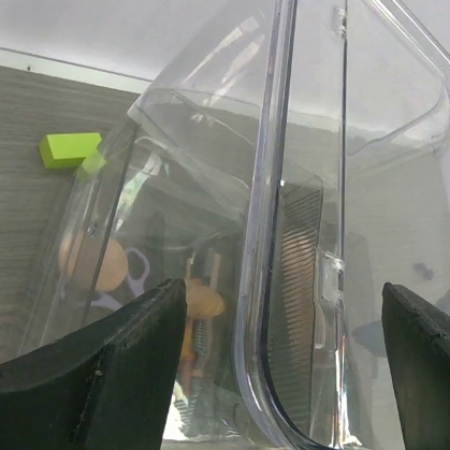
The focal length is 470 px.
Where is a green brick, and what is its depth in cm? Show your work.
Pixel: (67, 148)
Edges: (70, 133), (70, 168)
Size in pixels = 168 − 133 = 35 px
True size ≈ 3.1 cm
Depth = focal length × true size / size in pixels = 470 × 3.1 / 35 = 41.6 cm
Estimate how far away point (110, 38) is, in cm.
46.6
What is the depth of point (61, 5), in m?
0.41
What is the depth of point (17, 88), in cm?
43.0
